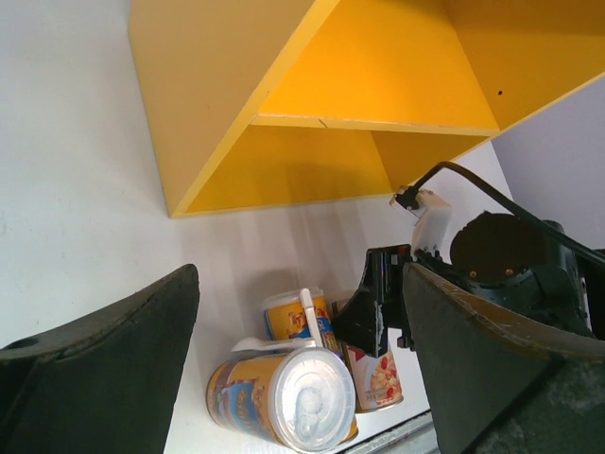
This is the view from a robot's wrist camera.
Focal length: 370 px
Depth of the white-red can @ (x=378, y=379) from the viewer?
14.7 in
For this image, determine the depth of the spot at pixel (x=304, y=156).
19.6 in
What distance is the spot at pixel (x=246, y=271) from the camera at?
16.0 in
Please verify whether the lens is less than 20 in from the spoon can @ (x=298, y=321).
Yes
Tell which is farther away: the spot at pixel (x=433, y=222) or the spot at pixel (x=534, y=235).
The spot at pixel (x=433, y=222)
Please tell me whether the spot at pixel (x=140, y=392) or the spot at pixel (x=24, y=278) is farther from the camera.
The spot at pixel (x=24, y=278)
